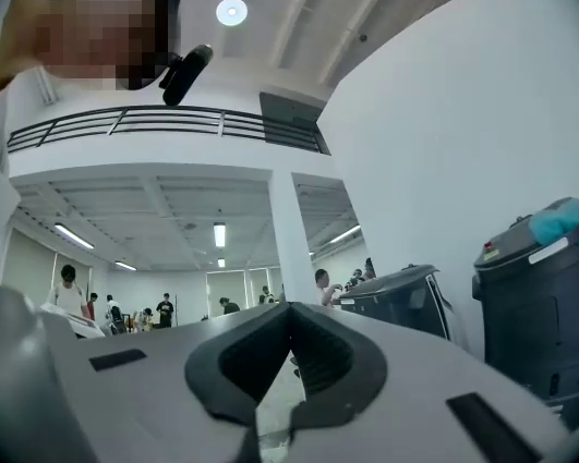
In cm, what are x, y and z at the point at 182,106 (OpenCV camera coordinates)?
(-156.1, -179.2, 174.6)

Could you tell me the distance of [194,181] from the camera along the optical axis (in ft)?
6.291

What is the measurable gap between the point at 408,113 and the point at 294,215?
1517mm

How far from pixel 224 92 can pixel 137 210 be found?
104.81 inches

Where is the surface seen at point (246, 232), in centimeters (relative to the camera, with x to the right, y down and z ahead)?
(-99.1, 3.1, 376.1)

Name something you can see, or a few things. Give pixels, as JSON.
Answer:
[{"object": "dark bin", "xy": [556, 312]}]

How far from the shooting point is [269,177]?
1789 mm

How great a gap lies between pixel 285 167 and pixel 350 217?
8.455ft

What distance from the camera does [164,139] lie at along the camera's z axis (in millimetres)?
1331

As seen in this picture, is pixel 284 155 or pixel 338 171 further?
pixel 338 171

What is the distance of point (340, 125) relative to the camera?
2.030m

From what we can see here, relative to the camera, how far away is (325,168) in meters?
2.058

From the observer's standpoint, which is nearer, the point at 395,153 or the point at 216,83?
the point at 395,153

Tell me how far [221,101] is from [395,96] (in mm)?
2669

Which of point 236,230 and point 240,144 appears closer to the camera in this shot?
point 240,144

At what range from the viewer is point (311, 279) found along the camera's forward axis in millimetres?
1368

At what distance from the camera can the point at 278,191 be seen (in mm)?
1613

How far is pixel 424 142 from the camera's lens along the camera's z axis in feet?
3.520
